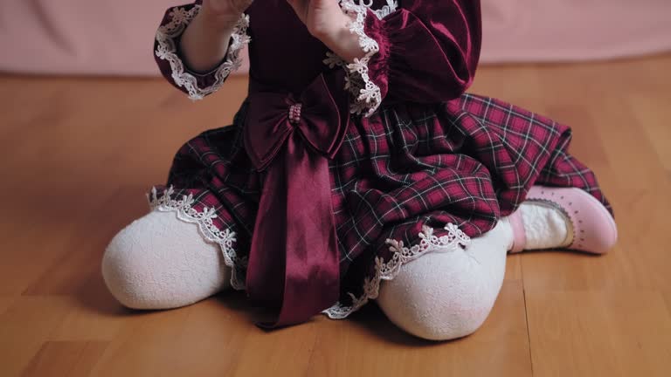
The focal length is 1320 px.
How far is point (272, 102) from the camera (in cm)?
108.2
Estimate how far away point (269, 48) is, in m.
1.080
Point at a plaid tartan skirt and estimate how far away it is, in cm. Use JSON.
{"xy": [387, 185], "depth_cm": 107.5}
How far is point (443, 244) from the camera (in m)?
1.035
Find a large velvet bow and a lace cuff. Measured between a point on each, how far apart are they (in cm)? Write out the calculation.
Large velvet bow: at (295, 199), depth ~ 106.4 cm
Lace cuff: at (181, 68), depth ~ 108.0 cm
Offset across the image ~ 14.3 cm
Depth offset = 108.0 - 106.4 = 1.6 cm
Total distance = sqrt(offset across the image**2 + depth offset**2) = sqrt(14.3**2 + 1.6**2) = 14.4 cm
